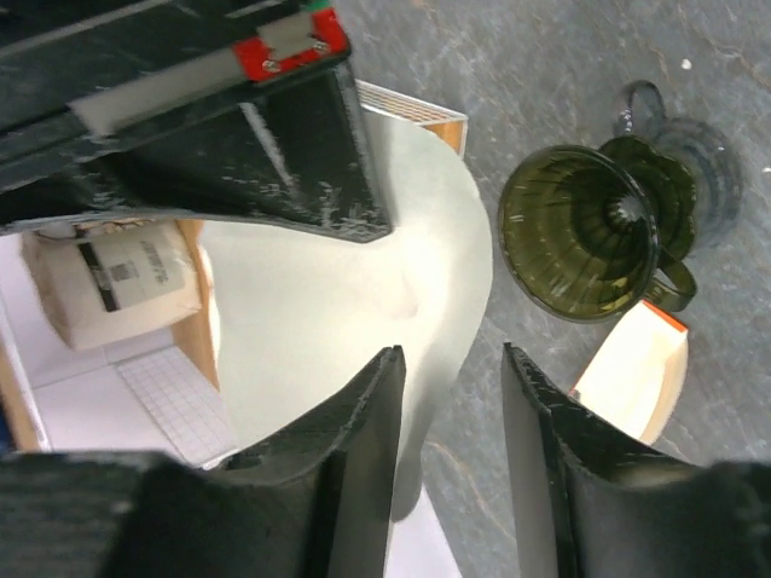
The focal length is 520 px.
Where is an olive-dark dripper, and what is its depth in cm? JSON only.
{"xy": [610, 209], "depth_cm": 35.9}
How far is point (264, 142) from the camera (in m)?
0.13
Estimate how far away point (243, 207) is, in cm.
14.6
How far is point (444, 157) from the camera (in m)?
0.17
